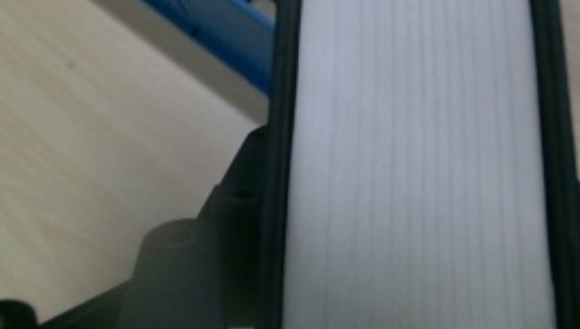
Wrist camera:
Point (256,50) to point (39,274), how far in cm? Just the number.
17.5
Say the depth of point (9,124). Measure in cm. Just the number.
29.7
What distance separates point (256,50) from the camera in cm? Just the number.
23.0
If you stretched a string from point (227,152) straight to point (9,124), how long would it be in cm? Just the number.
13.3
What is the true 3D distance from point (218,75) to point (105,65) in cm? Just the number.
7.1
